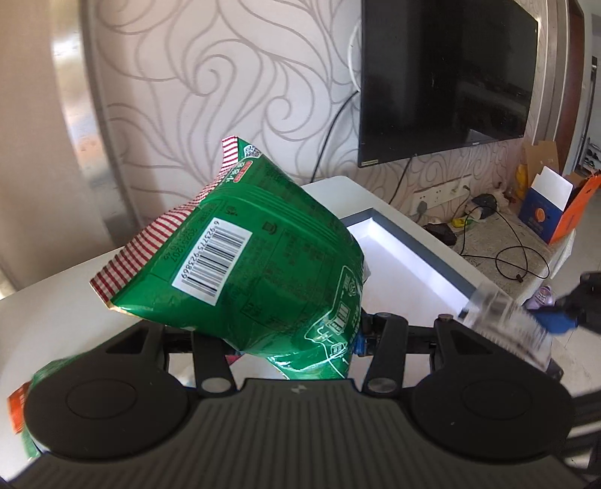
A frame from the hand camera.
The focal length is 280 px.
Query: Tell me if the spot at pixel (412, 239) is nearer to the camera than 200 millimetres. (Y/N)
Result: N
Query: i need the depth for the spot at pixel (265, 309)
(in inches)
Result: 3.4 inches
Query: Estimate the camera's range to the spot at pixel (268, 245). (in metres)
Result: 0.094 metres
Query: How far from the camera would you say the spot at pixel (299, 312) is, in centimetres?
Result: 9.0 centimetres
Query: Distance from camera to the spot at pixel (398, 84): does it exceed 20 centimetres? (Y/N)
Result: Y
